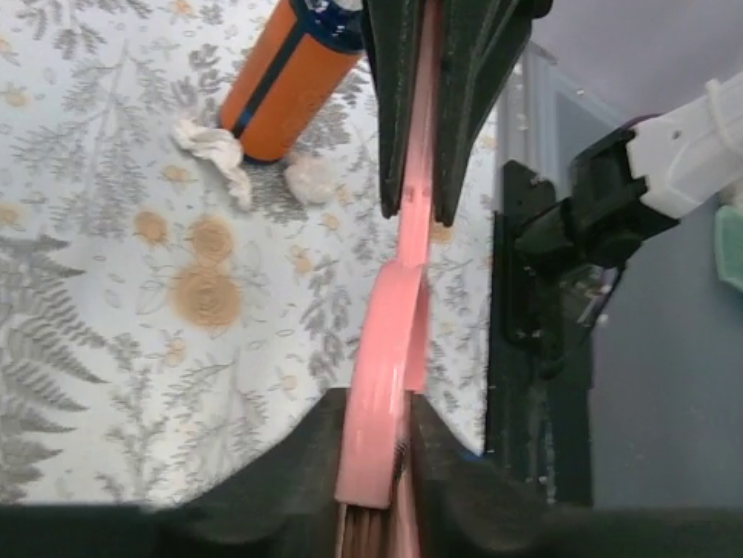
**For my lab report, what is the width of the orange bottle @ (279, 74)?**
5.2 cm

**Camera distance of the orange bottle @ (279, 74)?**
36.0 cm

